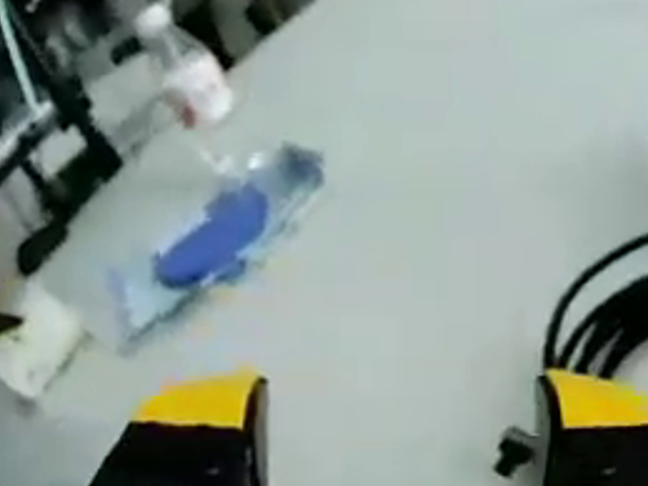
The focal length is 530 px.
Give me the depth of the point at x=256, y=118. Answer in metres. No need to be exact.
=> 0.60 metres
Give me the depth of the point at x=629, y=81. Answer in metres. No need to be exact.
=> 0.29 metres
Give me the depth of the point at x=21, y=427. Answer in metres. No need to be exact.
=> 0.37 metres
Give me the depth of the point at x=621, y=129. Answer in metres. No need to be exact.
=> 0.26 metres
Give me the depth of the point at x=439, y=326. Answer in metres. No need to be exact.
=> 0.24 metres
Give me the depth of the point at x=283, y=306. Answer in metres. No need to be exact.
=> 0.32 metres
